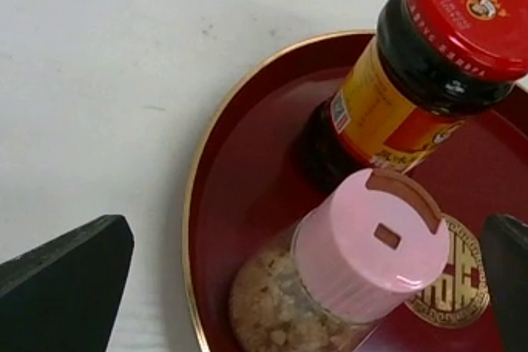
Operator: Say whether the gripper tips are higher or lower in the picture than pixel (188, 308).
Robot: Higher.
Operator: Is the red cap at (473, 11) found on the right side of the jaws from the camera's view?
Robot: Yes.
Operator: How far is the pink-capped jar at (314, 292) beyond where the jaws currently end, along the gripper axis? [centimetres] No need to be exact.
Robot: 2 cm.
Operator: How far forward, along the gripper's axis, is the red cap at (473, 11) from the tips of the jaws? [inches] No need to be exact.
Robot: 5 in.
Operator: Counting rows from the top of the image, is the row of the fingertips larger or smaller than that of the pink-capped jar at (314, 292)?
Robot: Smaller.
